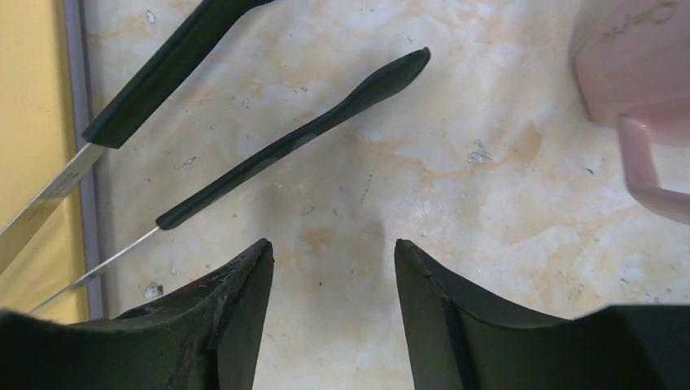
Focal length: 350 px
How much more forward travel do the fingers need to be level with the pink cup @ <643, 89>? -> 3.2 centimetres
is the pink cup @ <643, 89> more right than the gripper fingers
Yes or no? -> Yes
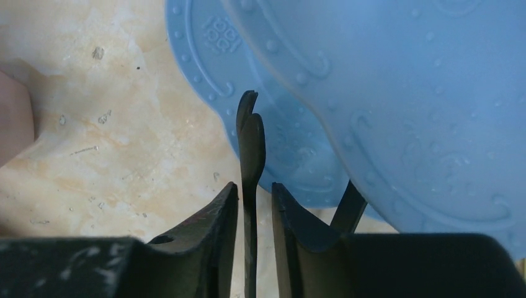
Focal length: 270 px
is the light-blue three-tier stand @ <403, 93> more right than the gripper fingers
Yes or no? -> Yes
